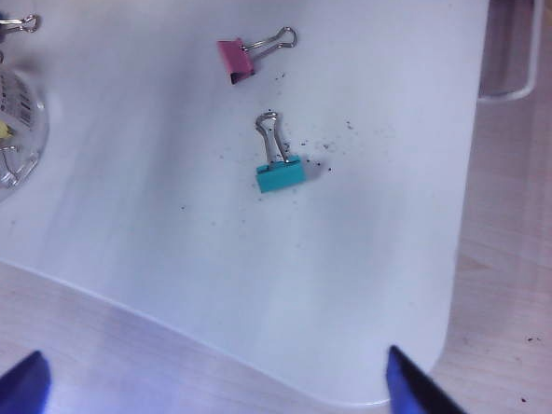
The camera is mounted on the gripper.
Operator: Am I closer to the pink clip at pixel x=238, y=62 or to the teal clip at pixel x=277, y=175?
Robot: The teal clip.
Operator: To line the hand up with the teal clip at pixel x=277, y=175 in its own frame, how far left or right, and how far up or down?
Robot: Right 1.6 cm, then down 3.2 cm.
